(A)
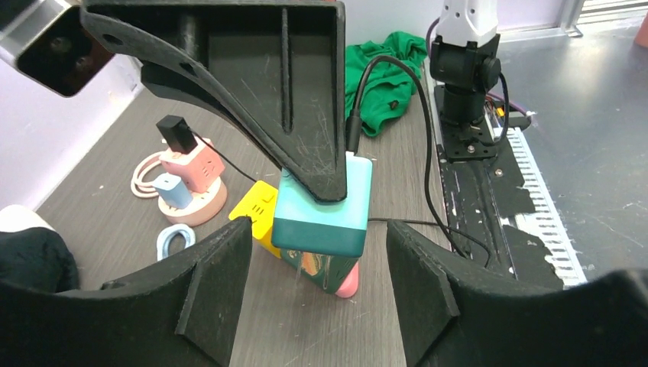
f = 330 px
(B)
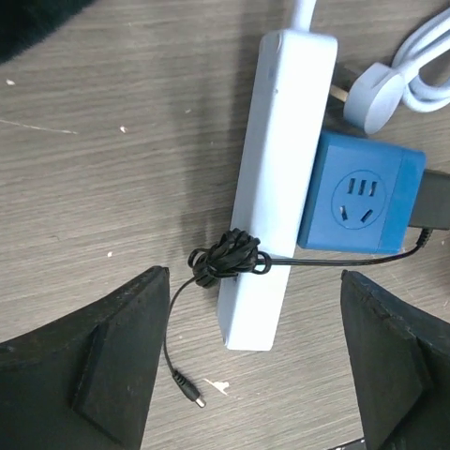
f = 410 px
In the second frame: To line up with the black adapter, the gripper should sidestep right.
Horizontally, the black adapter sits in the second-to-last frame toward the left.
